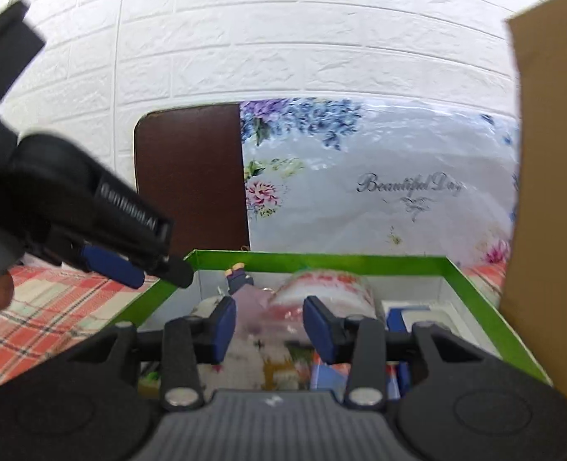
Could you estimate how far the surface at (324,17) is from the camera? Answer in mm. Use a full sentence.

The camera sees the surface at (324,17) at a depth of 381 mm.

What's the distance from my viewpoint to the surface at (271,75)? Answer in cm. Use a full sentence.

The distance from the camera to the surface at (271,75) is 40 cm.

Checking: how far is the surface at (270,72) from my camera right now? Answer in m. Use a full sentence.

Seen from the camera, the surface at (270,72) lies at a depth of 0.40 m.

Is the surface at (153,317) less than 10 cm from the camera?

No

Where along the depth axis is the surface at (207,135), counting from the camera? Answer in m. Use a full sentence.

The distance from the camera to the surface at (207,135) is 0.40 m.

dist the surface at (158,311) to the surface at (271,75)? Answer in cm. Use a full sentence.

The straight-line distance between the surface at (158,311) and the surface at (271,75) is 34 cm.

